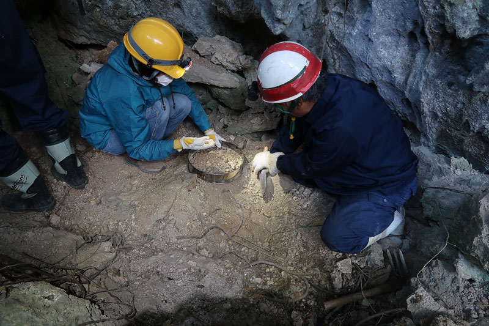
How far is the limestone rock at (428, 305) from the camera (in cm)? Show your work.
Opposite edges: (419, 286), (453, 315)
Actual size ≈ 27.8 cm
Apparent size = √((453 − 419)² + (315 − 286)²) = 45 px
Focal length ≈ 320 px
Depth = focal length × actual size / apparent size = 320 × 27.8 / 45 = 197.7 cm
